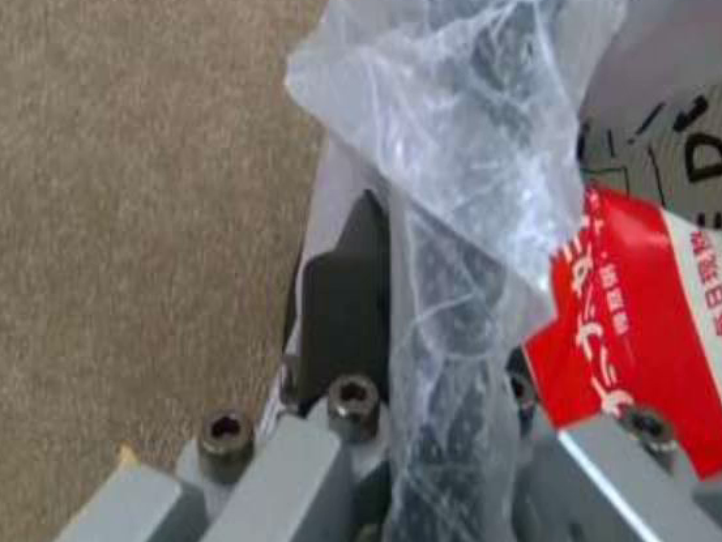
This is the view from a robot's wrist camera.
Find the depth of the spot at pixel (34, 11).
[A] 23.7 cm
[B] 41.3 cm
B

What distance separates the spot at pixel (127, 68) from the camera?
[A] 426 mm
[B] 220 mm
A

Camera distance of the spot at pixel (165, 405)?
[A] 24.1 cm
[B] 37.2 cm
B

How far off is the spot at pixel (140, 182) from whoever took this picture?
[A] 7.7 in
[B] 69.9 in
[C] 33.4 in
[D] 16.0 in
D

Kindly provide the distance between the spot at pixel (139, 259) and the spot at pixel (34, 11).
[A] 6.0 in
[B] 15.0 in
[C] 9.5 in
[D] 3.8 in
A

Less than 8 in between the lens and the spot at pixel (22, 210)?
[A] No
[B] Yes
A

